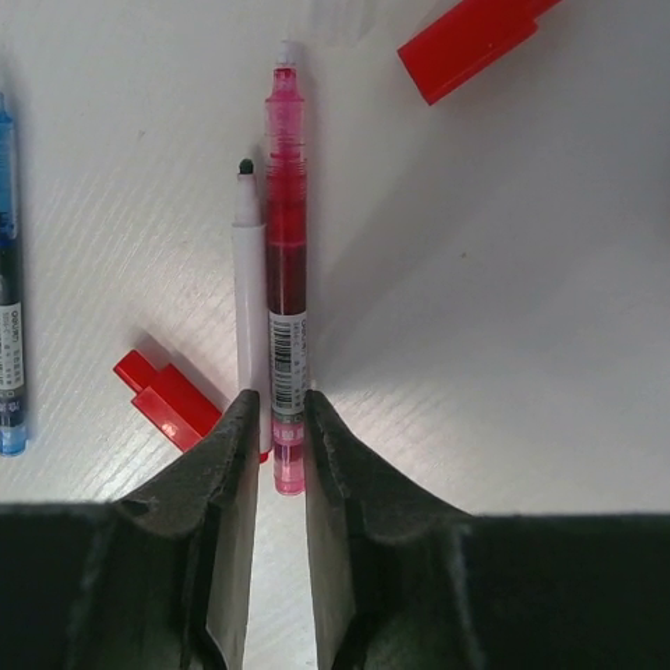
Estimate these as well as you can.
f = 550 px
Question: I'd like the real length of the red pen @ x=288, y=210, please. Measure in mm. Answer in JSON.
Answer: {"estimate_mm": 116}

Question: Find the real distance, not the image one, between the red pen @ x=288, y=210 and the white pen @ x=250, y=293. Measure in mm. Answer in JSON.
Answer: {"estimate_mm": 23}

